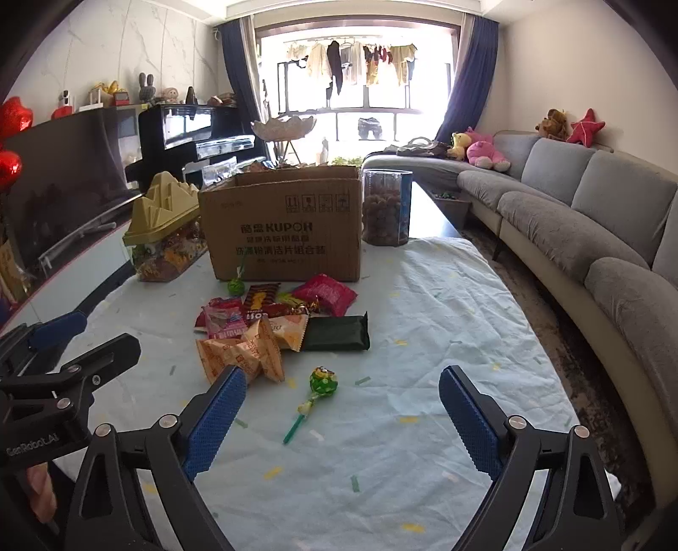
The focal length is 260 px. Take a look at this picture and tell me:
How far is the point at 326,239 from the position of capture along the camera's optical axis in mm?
344

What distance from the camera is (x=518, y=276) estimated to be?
3.785 ft

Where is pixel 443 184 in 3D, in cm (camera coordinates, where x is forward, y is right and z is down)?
(176.7, 76.6, -81.7)

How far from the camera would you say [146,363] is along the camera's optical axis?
9.59 inches

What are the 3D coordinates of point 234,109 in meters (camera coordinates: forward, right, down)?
(2.145, -1.177, -1.972)

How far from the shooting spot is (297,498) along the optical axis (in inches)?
5.65

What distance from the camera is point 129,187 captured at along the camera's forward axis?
141.6cm

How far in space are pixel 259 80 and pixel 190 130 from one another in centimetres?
112.7

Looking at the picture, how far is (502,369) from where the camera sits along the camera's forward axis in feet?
0.766

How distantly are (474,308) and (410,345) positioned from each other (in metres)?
0.121

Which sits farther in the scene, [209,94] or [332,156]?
[332,156]

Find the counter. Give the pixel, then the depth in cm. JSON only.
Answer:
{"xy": [444, 297], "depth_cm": 34.6}

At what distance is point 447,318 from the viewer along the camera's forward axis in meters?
0.310

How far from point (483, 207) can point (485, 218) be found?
0.071 m

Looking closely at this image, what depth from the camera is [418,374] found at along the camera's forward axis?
0.240m

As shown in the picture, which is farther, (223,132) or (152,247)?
(223,132)

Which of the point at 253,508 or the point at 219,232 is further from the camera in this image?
the point at 219,232

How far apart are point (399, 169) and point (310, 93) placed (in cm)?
287.7
